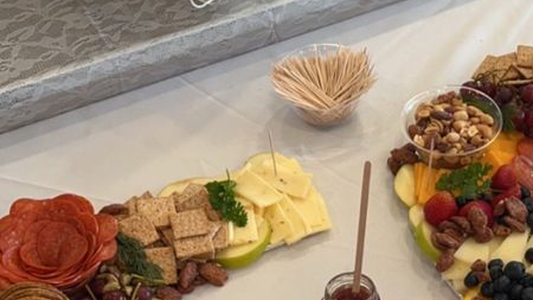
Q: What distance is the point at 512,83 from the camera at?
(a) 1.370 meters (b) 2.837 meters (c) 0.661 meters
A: a
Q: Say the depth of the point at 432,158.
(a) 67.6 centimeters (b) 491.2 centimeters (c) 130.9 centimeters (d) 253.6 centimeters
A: c
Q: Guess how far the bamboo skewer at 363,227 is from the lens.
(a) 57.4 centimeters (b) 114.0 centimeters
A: b
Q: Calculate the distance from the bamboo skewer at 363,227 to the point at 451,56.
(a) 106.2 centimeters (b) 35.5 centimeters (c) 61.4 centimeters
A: b
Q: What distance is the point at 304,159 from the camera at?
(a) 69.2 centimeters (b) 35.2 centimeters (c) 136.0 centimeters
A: c
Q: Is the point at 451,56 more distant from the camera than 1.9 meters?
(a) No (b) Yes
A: a
